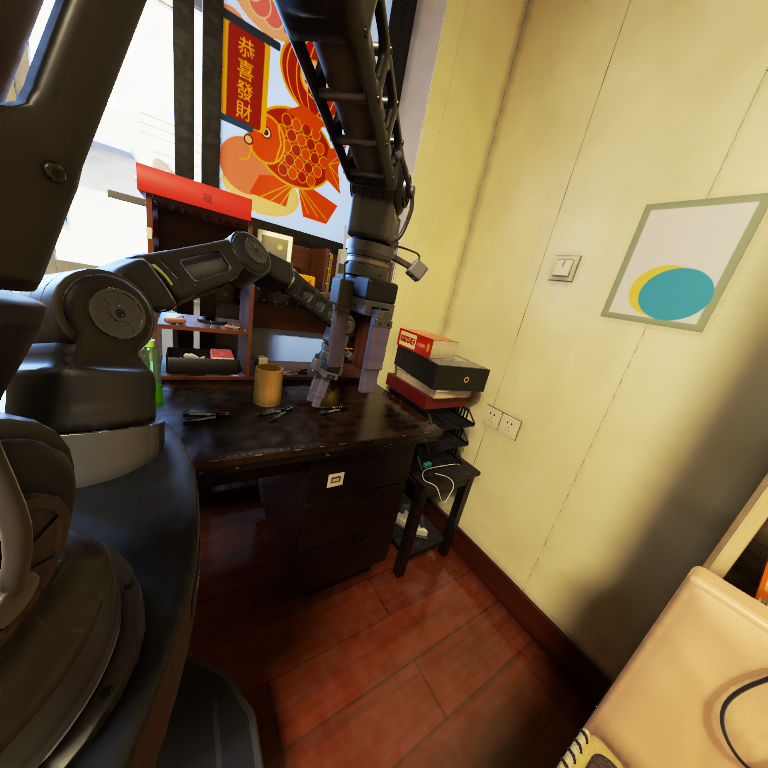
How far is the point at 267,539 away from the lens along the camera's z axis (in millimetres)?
1355

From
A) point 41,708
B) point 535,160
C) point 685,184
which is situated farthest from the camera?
point 535,160

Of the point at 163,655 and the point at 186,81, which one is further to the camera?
the point at 186,81

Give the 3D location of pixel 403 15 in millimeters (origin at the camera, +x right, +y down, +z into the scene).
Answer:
(77, -1455, 1153)

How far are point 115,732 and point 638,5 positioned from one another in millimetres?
1805

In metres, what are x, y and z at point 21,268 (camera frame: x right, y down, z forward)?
(-0.106, -0.034, 0.086)

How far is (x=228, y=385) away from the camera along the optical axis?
1040mm

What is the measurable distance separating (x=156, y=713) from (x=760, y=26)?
1603 mm

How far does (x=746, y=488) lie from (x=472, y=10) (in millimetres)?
1775

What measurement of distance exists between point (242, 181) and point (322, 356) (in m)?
0.77

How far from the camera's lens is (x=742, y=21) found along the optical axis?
728 millimetres

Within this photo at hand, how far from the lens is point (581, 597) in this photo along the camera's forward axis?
1.03 m

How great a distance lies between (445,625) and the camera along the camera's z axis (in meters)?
1.15

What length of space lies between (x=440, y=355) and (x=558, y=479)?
2.124 ft

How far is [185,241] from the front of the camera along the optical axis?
1.03 meters

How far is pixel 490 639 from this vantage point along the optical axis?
3.722ft

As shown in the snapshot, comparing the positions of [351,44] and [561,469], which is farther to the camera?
[561,469]

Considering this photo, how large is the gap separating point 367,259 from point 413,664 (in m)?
1.30

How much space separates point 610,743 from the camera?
0.57 metres

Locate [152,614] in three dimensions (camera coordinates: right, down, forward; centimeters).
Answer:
(-18.2, 18.1, 22.9)

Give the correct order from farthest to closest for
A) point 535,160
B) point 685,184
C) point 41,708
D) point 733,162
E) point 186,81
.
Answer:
point 535,160, point 186,81, point 685,184, point 733,162, point 41,708

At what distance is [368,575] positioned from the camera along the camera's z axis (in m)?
1.28

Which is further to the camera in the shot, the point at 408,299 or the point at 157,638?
the point at 408,299
